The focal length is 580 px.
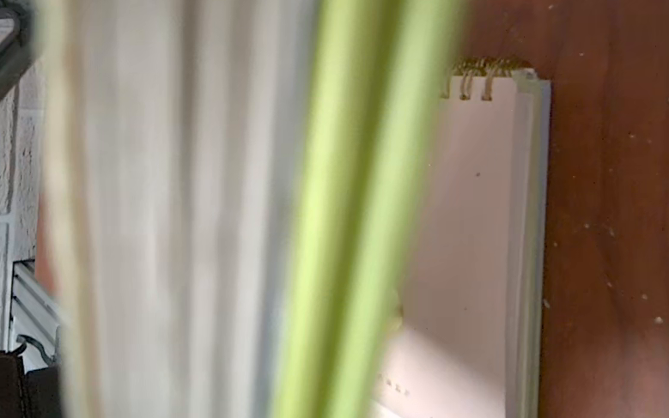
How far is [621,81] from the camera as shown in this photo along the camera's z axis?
24.0cm

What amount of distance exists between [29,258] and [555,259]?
78.4cm

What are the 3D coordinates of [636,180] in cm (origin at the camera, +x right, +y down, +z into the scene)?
(10.7, -1.3, 24.2)

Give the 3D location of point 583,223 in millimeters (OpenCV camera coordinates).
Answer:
(94, 2, 256)

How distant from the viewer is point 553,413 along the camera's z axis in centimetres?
27.4

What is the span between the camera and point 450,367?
25.6 centimetres

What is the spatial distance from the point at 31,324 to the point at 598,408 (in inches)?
28.05

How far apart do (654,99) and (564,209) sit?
5.1 cm

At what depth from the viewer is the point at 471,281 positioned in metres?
0.242

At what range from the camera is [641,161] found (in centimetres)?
23.9

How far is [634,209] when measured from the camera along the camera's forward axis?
0.244 meters

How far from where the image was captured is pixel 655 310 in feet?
0.802

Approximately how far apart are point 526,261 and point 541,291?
0.099 ft

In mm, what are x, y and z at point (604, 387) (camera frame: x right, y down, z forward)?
(97, 58, 260)

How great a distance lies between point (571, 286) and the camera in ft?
0.863

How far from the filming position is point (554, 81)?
25.6 cm
